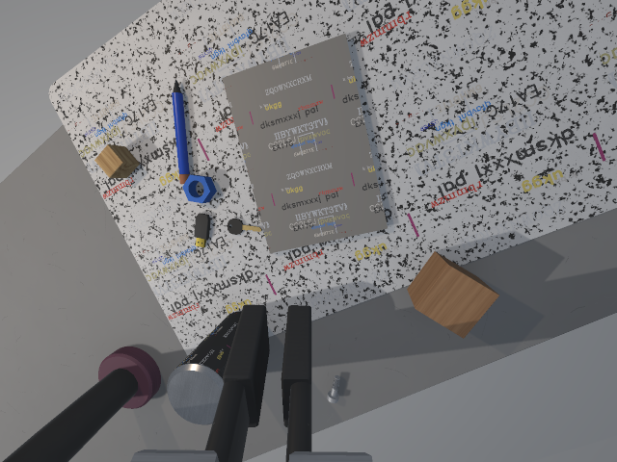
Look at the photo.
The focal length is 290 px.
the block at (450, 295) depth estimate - 0.284 meters
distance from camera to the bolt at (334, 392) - 0.376 meters
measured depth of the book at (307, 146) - 0.328 meters
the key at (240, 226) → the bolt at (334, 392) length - 0.245 meters
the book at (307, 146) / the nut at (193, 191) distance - 0.154 meters
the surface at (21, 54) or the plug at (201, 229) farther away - The surface at (21, 54)
